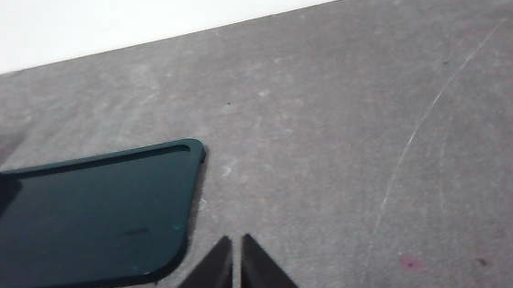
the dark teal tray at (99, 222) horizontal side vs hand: left
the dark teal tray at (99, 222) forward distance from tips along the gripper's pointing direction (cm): 18.8
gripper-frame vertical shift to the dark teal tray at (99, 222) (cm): 10.4 down
